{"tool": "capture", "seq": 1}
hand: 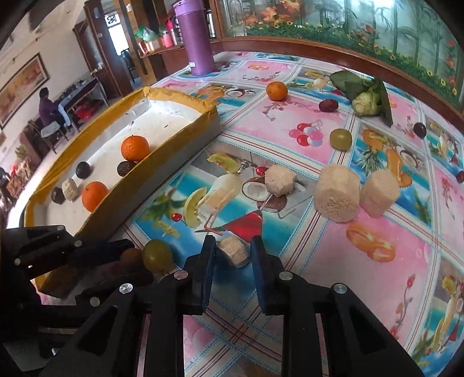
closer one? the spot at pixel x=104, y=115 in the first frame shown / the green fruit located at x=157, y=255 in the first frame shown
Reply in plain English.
The nearer one is the green fruit located at x=157, y=255 in the first frame shown.

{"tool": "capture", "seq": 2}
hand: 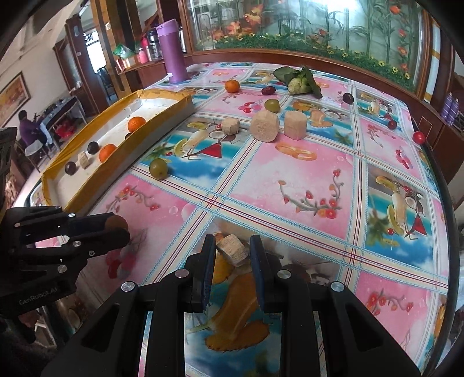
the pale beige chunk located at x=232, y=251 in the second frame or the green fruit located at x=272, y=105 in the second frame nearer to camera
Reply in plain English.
The pale beige chunk is nearer.

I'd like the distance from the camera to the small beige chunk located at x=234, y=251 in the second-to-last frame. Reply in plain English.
111 mm.

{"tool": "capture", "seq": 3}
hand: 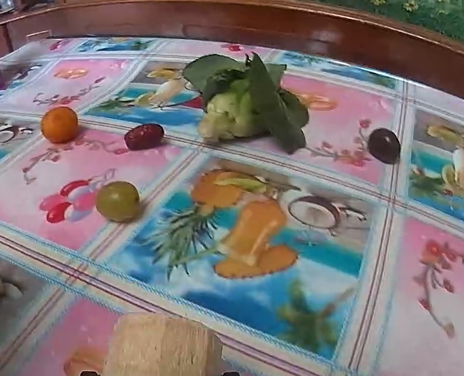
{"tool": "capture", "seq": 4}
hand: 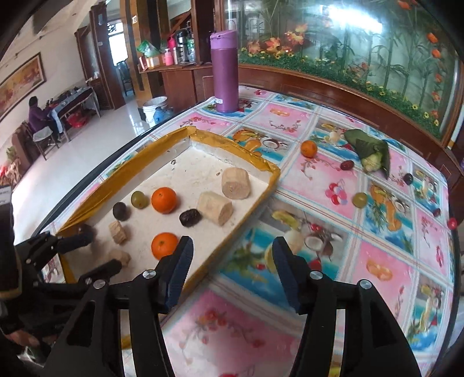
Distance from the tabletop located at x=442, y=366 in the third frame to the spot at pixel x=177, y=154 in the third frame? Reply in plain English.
Best guess: 220 mm.

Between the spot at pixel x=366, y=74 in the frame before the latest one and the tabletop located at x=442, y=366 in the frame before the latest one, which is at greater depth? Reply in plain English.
The spot at pixel x=366, y=74 in the frame before the latest one is more distant.

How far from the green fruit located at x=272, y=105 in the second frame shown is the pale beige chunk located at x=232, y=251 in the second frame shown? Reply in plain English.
The distance is about 241 mm.

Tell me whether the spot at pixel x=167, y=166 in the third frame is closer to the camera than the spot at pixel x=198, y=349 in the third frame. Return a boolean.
False

